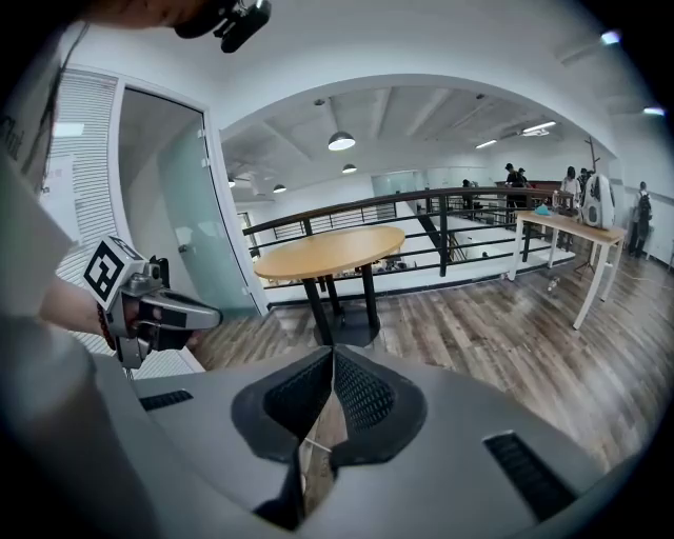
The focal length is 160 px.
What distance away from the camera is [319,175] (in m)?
6.351

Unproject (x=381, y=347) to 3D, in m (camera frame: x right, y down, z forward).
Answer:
(0.357, 0.580, 1.040)

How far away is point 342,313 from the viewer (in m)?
1.482

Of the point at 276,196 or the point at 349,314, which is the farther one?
the point at 276,196

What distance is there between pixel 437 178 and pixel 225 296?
8.702 metres

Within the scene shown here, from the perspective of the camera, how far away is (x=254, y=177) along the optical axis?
14.743ft

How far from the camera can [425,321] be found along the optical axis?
1.152 metres

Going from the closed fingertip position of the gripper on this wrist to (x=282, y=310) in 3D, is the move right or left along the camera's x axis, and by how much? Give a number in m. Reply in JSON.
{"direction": "left", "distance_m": 0.566}

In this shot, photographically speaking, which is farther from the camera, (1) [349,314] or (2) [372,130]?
(2) [372,130]

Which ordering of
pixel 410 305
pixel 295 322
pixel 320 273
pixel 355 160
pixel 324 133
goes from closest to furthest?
pixel 320 273 → pixel 410 305 → pixel 295 322 → pixel 324 133 → pixel 355 160

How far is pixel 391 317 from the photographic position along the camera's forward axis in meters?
1.308

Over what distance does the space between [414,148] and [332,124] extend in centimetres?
383.6

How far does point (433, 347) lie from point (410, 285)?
75.6 cm

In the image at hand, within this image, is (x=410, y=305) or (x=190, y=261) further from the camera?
(x=190, y=261)

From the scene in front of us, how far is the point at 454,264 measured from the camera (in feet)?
4.956

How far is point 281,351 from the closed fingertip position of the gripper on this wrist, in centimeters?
133.9

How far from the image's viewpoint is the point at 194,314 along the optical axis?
0.514ft

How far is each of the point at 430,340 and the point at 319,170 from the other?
717.2 cm

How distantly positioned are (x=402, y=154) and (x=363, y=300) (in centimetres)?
690.9

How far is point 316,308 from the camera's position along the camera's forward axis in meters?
1.037

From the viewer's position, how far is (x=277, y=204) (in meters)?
7.207

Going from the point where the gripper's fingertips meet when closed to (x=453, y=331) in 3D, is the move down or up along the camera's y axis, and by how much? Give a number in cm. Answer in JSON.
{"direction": "down", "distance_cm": 43.1}

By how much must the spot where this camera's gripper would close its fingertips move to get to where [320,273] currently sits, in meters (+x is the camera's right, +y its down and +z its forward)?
(-0.036, -0.028, 0.509)

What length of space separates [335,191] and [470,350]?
713.3 centimetres

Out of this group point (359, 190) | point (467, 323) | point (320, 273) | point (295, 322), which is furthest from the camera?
point (359, 190)

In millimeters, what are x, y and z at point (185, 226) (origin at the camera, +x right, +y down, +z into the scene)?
(-1712, -469, 1465)

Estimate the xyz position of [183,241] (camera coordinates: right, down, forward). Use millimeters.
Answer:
(-1821, -310, 1543)
